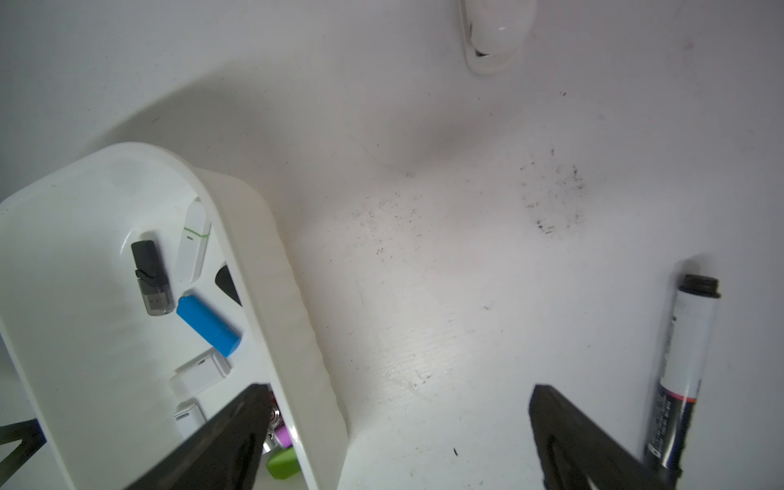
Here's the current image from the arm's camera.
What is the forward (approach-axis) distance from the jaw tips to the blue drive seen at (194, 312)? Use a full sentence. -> Measured along the approach axis, the fingertips are short of the blue drive seen at (194, 312) by 9.7 centimetres.
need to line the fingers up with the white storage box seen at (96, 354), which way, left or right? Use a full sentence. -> To line up with the white storage box seen at (96, 354), the gripper must shift left.
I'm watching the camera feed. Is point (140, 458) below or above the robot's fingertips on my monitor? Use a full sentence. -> In the photo, point (140, 458) is below the robot's fingertips.
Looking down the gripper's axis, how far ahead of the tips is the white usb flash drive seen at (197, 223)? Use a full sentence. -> Only counting the approach direction, the white usb flash drive seen at (197, 223) is forward of the fingertip plane by 12.3 centimetres.
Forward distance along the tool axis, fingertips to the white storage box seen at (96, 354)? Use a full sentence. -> In the gripper's forward direction, the gap from the tips to the white storage box seen at (96, 354) measures 8.0 centimetres.
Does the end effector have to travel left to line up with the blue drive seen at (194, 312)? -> Yes
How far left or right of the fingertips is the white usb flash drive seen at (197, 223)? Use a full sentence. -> For the fingers to line up with the white usb flash drive seen at (197, 223), the hand should shift 14.5 centimetres left.
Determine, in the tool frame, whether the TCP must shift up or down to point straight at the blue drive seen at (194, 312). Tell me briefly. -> You'd move down.
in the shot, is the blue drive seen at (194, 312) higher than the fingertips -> Yes.
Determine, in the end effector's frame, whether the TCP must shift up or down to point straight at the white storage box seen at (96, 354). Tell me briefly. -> The gripper should go down.
